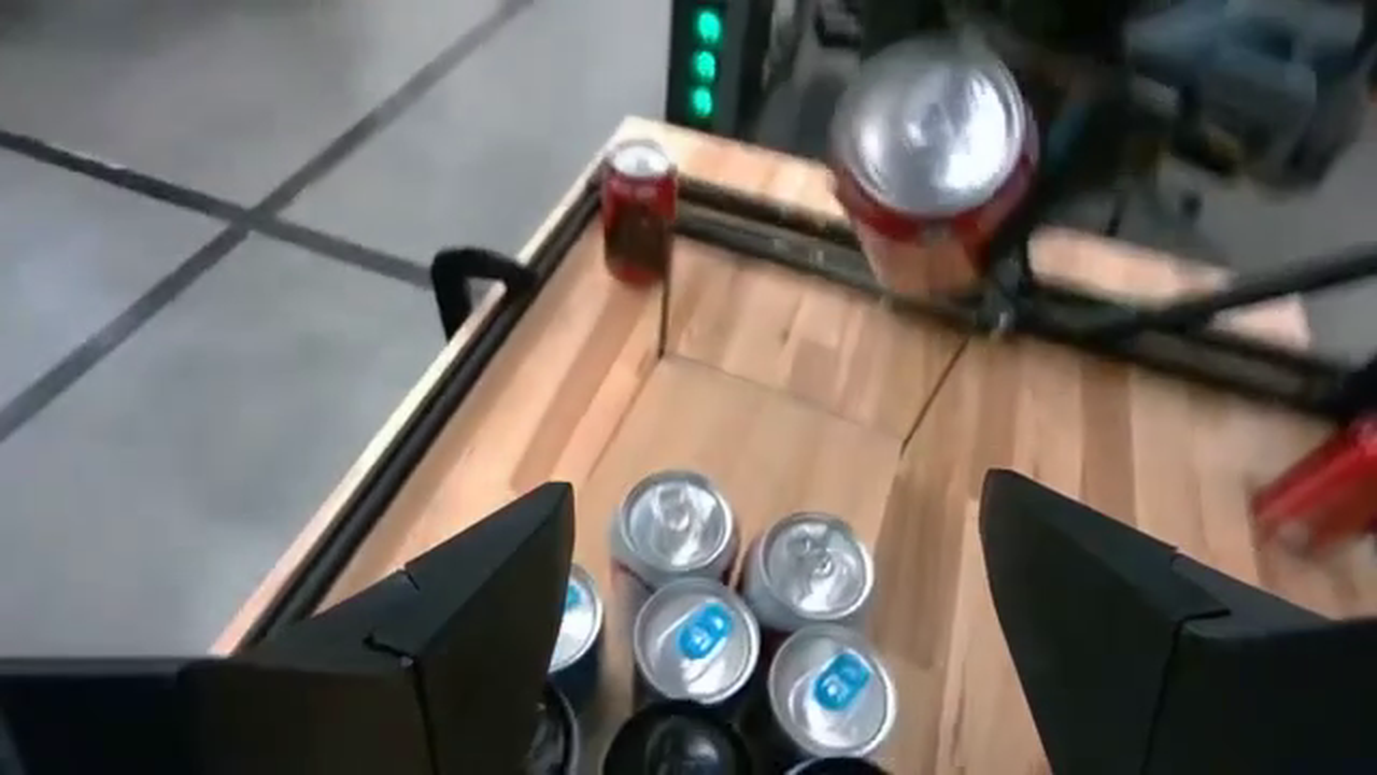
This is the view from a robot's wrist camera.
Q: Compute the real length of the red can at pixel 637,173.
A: ~13.0 centimetres
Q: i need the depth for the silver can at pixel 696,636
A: ~28.6 centimetres
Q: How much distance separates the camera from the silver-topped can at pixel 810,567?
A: ~32.2 centimetres
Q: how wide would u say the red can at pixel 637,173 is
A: ~6.4 centimetres
